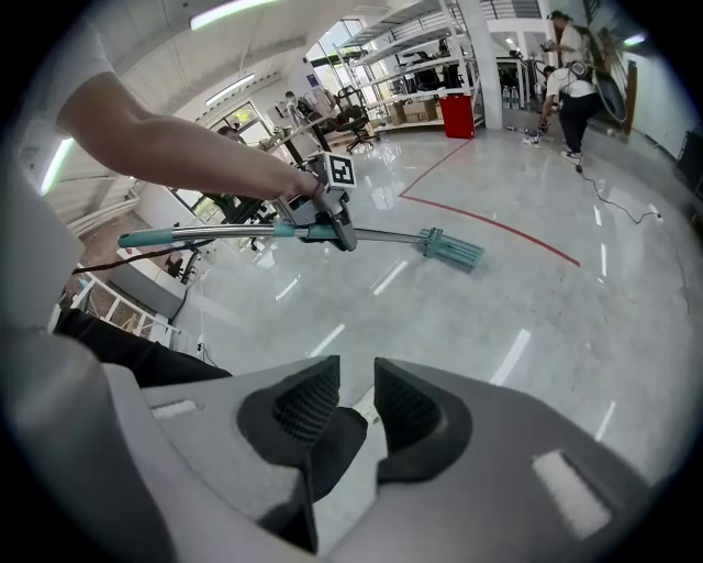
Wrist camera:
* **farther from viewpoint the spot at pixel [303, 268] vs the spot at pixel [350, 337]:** the spot at pixel [303, 268]
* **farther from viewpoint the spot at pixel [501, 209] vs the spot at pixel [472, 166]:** the spot at pixel [472, 166]
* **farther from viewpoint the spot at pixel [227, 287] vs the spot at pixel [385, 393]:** the spot at pixel [227, 287]
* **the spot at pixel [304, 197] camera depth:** 26.0 cm
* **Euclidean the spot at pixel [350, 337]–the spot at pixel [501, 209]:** 109.4 cm
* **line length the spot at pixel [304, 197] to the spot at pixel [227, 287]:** 172.3 cm
